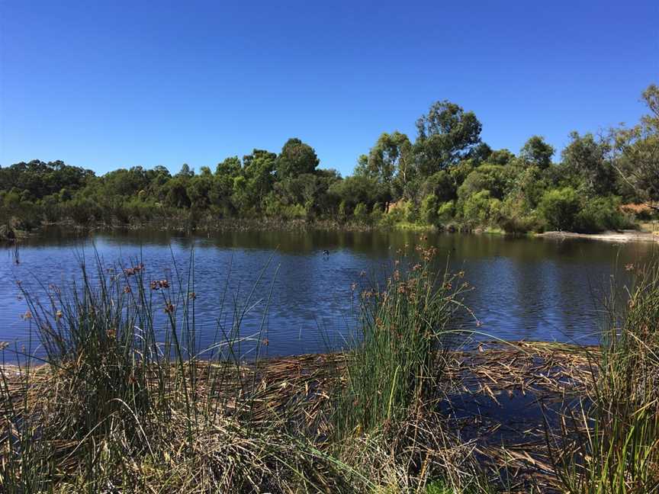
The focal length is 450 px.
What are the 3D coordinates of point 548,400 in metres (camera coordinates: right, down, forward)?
(2.29, 1.60, 4.65)

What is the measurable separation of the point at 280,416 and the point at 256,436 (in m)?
0.60

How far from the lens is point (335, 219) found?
46.8m

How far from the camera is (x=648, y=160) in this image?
33594 millimetres

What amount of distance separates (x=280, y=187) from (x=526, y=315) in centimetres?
4458

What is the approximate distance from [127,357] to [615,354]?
10.9 ft

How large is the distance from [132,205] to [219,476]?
152 feet

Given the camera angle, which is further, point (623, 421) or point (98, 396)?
point (98, 396)

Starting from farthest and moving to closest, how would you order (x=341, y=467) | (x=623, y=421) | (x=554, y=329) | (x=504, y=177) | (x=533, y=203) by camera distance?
(x=504, y=177), (x=533, y=203), (x=554, y=329), (x=341, y=467), (x=623, y=421)

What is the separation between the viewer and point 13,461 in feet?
6.24

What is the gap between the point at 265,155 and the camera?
6800 cm

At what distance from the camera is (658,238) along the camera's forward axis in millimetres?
26891

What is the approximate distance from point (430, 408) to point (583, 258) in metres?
20.4

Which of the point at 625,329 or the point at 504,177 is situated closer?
the point at 625,329

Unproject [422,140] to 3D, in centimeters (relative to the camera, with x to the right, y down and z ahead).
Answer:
(1207, -1374, 5762)

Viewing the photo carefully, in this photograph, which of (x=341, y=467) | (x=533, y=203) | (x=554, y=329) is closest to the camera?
(x=341, y=467)

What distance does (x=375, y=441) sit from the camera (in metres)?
2.79

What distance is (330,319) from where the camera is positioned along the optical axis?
361 inches

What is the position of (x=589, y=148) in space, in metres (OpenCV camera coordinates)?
(24.83, -9.42, 42.53)

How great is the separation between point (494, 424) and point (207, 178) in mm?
56159

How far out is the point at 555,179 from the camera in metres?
43.0

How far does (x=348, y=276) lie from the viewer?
593 inches
